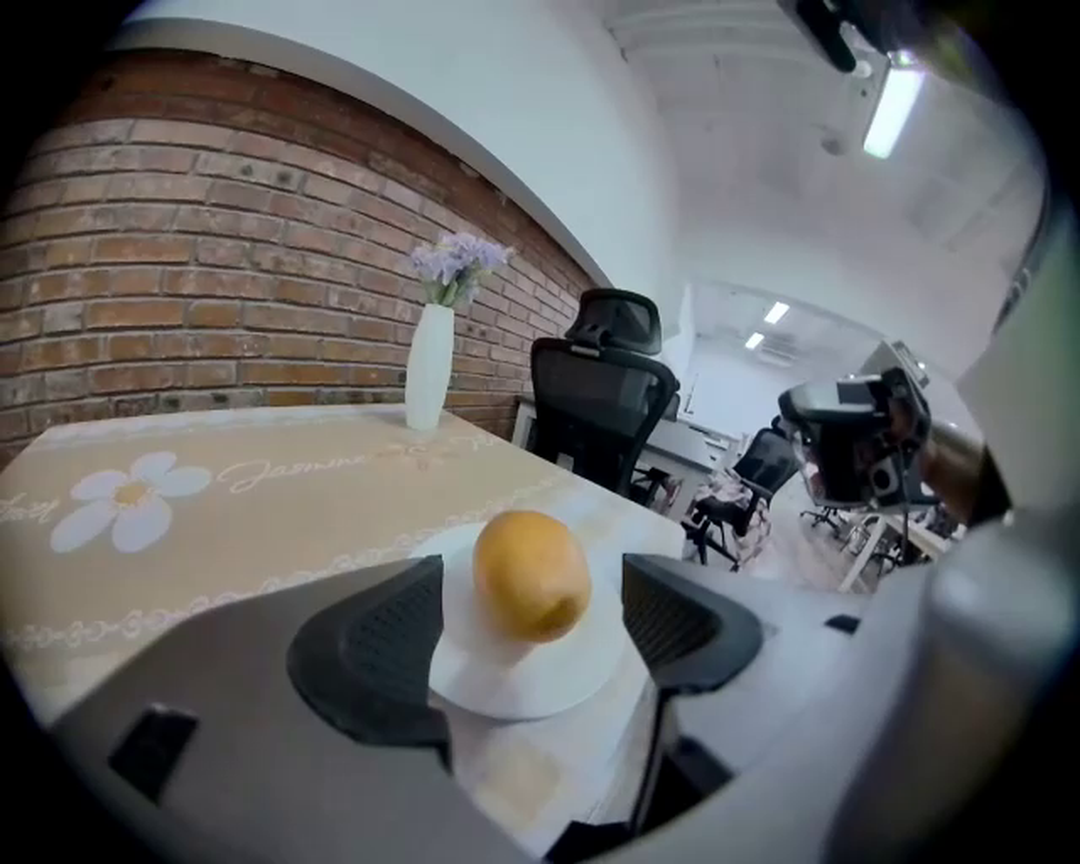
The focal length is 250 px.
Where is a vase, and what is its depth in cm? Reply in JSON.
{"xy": [432, 340], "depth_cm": 38.2}
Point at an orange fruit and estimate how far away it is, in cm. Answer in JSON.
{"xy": [534, 594], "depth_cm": 9.9}
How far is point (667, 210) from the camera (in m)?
1.615
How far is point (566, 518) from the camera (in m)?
0.280
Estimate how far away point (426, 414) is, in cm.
42.1
